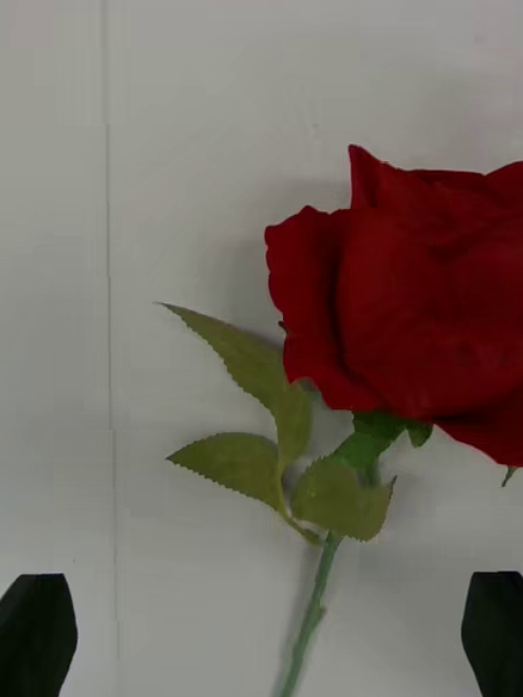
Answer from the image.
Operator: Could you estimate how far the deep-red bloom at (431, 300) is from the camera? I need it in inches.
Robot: 3.9
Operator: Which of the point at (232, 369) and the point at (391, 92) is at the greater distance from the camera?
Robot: point at (232, 369)
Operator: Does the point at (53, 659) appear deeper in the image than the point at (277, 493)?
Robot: No.
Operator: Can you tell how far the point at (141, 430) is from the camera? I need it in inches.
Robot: 8.2
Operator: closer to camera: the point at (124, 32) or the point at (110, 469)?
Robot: point at (124, 32)
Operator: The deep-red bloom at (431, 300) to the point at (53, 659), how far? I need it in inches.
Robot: 4.1
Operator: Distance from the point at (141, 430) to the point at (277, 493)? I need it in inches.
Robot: 2.6
